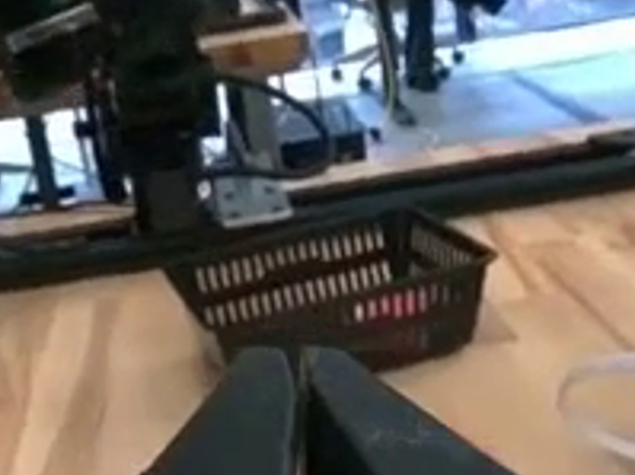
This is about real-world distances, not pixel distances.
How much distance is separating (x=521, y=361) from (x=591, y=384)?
0.131ft

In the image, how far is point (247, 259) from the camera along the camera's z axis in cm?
60.4

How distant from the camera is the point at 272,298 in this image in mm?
603

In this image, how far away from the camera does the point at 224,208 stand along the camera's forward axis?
0.74m

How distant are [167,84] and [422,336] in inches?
9.83

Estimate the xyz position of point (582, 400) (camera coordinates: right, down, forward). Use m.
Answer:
(0.121, 0.075, 0.496)

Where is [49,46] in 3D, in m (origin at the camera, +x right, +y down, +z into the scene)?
(-0.143, -0.102, 0.542)

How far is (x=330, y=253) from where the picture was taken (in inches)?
24.43

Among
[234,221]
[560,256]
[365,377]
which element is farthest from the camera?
[234,221]

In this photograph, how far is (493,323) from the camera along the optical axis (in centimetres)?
58.1

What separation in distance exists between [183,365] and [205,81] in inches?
8.03

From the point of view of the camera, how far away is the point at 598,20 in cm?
449.5

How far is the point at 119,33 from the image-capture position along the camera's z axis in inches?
20.73

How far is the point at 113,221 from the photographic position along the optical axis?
78.5cm

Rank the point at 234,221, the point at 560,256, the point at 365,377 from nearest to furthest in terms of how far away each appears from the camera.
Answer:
1. the point at 365,377
2. the point at 560,256
3. the point at 234,221

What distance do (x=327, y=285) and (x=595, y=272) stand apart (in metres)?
0.16

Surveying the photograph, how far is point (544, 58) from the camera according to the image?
14.512ft

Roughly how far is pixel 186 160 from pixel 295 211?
86mm

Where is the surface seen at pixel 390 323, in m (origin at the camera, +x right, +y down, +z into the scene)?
(0.036, 0.043, 0.535)

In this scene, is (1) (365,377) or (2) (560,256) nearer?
(1) (365,377)

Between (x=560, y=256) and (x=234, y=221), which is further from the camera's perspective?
(x=234, y=221)

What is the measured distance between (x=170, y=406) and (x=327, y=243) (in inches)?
5.75
